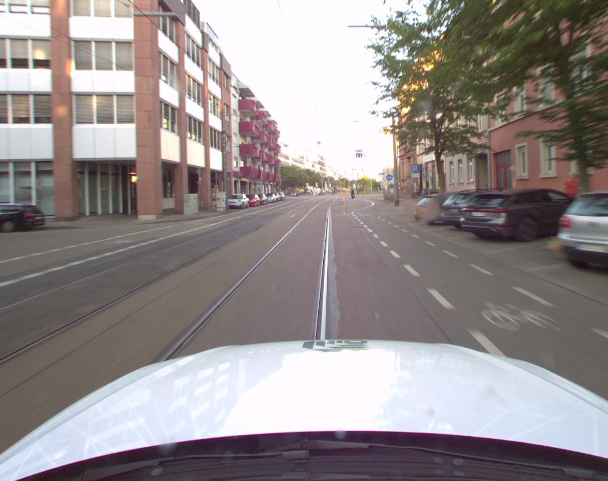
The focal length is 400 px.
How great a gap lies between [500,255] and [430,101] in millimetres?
10142

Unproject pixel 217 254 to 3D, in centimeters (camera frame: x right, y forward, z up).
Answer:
(-212, 1010, -31)

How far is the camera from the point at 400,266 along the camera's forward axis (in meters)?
7.98

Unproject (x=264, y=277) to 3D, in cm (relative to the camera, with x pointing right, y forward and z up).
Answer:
(-69, 726, -62)

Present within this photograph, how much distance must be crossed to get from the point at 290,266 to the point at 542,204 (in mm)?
7845

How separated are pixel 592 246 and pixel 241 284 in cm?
593

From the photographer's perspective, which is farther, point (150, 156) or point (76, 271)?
point (150, 156)

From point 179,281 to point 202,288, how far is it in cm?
72

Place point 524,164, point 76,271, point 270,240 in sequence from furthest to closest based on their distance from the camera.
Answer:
point 524,164 > point 270,240 > point 76,271

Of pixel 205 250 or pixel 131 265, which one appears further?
pixel 205 250

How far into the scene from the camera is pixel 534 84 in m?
9.47

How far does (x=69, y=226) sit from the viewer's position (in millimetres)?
23400

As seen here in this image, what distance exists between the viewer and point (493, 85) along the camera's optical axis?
31.5ft

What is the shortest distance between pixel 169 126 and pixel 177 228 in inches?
493

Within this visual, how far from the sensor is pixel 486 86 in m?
9.73

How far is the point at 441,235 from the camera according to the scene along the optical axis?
1360 cm

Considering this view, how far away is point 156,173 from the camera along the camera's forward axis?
25.7 m

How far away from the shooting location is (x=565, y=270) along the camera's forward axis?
7152 mm

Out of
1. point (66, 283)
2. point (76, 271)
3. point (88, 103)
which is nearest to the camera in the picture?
point (66, 283)

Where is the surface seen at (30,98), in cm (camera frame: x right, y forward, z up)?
(-1671, 2457, 864)

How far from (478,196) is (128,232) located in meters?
13.9

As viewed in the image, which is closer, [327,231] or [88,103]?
[327,231]

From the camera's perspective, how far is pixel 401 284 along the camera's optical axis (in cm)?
644
